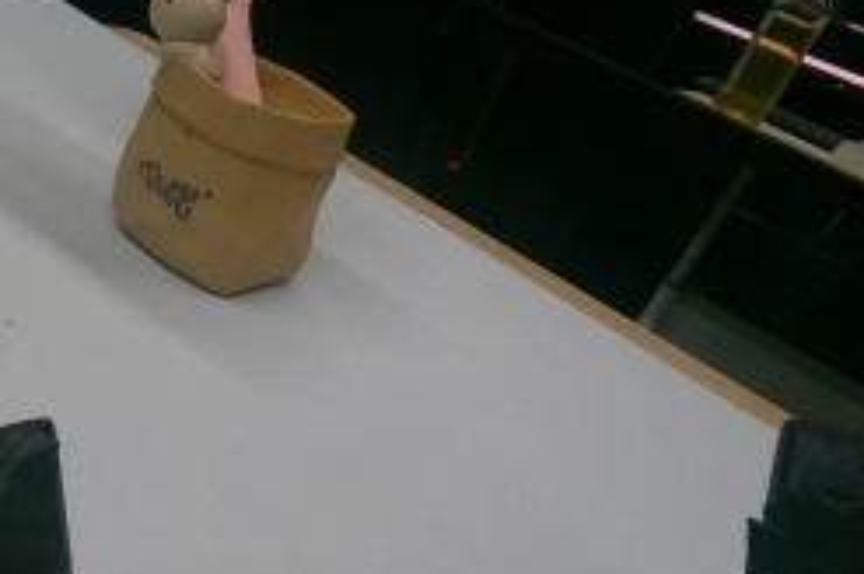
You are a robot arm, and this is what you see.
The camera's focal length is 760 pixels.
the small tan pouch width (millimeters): 77
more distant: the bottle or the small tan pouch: bottle
